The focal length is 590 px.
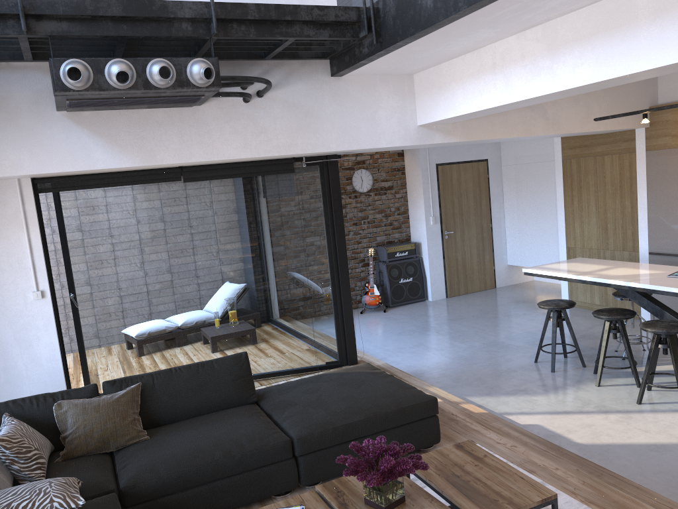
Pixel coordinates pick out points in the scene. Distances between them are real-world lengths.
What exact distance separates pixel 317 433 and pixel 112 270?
289 centimetres

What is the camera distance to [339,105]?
4.96 meters

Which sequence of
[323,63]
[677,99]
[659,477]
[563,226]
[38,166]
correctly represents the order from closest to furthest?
[659,477] < [38,166] < [323,63] < [677,99] < [563,226]

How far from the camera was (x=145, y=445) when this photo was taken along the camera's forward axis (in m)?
3.45

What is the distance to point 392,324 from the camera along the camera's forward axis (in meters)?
8.05

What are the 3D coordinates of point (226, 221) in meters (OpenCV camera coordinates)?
(-1.06, -0.39, 5.49)

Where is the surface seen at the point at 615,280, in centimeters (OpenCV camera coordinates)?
(241, 15, 511)

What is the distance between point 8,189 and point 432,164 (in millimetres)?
6195

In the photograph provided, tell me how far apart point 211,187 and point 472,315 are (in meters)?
4.26

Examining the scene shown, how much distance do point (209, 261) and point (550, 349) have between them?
3688mm

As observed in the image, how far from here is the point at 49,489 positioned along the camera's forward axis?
2.75 meters

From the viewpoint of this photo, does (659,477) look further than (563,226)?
No

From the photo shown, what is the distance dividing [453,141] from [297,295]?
2062 millimetres

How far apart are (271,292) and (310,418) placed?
7.08ft

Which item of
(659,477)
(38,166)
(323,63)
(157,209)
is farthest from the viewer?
(157,209)

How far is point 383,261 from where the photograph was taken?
9.22 meters

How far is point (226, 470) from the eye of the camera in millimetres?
3259

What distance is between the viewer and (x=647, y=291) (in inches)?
191

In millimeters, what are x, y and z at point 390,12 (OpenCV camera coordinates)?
(348, -1681, 3931)

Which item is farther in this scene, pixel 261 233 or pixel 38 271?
pixel 261 233

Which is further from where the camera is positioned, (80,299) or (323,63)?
(80,299)

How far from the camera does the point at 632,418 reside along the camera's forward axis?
14.6 ft

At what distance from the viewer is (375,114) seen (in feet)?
16.7
